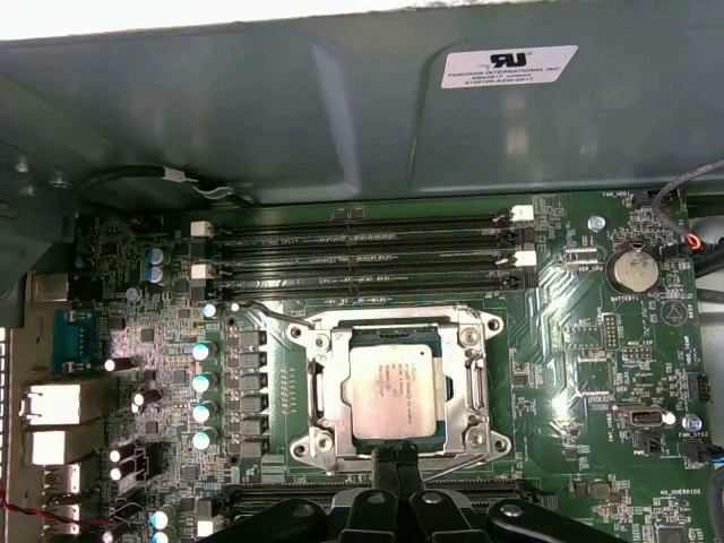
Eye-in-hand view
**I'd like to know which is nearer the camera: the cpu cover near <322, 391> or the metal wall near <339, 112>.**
metal wall

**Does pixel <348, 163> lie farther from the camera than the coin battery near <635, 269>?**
no

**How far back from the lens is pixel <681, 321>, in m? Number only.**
0.208

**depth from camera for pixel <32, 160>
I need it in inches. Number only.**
6.0

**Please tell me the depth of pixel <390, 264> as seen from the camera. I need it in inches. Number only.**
8.5

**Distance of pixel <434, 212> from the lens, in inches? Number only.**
8.5

